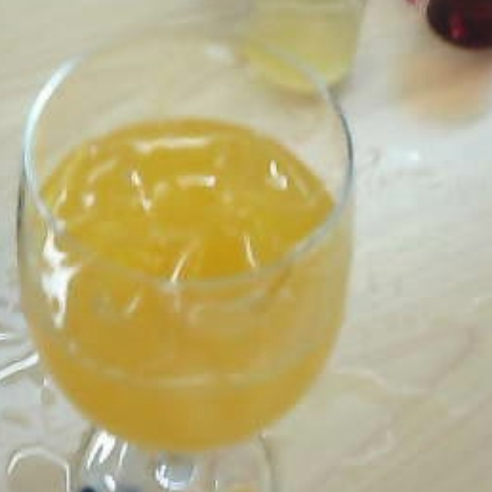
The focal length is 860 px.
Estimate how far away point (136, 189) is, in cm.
20.1
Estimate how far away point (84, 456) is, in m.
0.332
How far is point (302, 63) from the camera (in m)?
0.456
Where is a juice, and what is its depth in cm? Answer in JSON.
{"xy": [180, 327], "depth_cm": 17.6}
